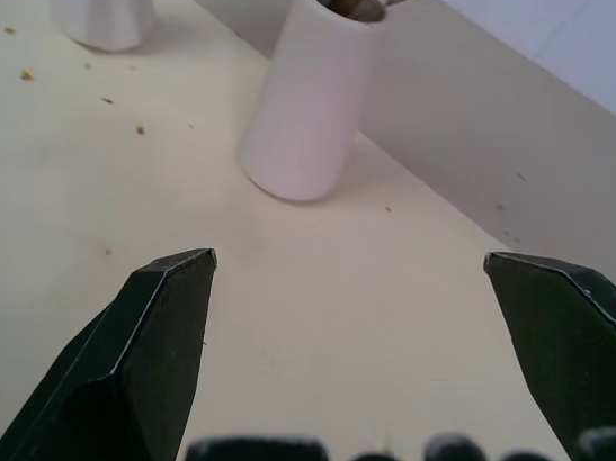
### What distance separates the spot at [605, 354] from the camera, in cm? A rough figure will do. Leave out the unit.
7

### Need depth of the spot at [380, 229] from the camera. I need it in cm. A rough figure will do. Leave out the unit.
35

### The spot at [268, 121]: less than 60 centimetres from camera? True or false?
true

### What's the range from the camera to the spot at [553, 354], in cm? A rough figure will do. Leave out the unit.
8

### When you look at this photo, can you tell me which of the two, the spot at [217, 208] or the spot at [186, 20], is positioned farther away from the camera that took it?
spot at [186, 20]

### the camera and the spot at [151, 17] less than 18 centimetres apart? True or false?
false

